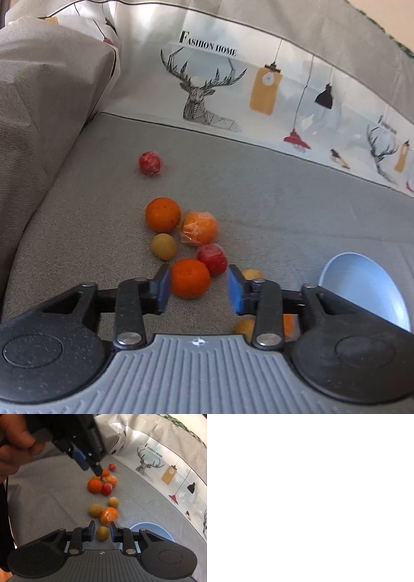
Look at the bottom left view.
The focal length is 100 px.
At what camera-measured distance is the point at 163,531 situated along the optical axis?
0.694 ft

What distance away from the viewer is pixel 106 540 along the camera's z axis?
0.584 feet

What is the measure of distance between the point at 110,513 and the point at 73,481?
138 mm

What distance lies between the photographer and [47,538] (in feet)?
0.230

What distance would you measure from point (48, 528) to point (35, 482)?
132 mm

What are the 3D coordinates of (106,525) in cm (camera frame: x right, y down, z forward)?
(0.6, 4.8, 19.1)

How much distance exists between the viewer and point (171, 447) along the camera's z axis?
39.6cm

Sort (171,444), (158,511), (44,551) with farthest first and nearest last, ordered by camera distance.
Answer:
(171,444) > (158,511) > (44,551)

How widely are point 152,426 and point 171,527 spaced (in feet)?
1.899

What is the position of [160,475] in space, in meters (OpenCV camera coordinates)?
(0.336, -0.147, 0.480)

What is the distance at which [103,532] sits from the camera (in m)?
0.166

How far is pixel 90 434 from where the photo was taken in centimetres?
8.8

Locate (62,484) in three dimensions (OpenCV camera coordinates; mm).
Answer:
(-105, -43, 234)

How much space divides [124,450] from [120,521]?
48.8 centimetres

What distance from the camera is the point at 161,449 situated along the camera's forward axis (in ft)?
1.429

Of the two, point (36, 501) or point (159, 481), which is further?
point (159, 481)

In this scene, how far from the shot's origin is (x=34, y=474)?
212 millimetres

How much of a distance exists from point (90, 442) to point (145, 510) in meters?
0.260

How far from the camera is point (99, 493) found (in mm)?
262

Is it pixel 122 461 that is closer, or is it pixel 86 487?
pixel 86 487

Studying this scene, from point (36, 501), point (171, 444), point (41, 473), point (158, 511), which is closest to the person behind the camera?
point (36, 501)

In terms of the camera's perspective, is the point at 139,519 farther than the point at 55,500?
Yes

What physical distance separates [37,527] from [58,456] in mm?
237
